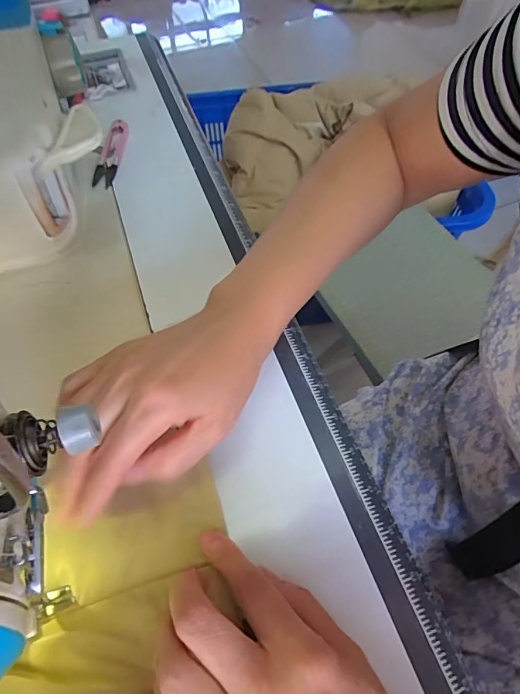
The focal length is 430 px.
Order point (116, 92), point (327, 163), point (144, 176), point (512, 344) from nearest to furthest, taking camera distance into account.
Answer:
point (512, 344) → point (327, 163) → point (144, 176) → point (116, 92)

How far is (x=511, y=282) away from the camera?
0.249m

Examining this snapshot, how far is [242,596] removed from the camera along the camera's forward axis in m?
0.207

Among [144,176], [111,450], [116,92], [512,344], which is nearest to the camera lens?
[111,450]

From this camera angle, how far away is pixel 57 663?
20.6 centimetres

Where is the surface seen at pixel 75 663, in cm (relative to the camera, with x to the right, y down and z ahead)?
(-9.0, 15.4, 20.7)

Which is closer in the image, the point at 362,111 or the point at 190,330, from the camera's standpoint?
the point at 190,330

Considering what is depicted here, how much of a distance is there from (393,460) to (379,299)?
0.344 m

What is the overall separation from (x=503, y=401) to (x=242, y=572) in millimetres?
164

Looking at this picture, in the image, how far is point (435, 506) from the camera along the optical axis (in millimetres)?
428

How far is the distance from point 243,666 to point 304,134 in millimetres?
925

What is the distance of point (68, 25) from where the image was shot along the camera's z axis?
209.3 centimetres

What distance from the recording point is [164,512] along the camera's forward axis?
250mm

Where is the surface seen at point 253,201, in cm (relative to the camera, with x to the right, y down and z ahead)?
(-1.2, -29.3, 86.1)

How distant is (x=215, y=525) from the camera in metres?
0.251

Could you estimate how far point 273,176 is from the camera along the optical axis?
34.31 inches

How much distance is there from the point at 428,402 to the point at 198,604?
1.047ft

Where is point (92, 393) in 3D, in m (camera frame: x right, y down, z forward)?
(-0.088, 0.024, 0.224)

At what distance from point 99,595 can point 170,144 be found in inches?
16.68

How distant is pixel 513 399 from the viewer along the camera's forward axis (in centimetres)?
21.9

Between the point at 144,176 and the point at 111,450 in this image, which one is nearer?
the point at 111,450

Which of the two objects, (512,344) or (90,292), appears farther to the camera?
(90,292)

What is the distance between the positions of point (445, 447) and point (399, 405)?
0.060 m
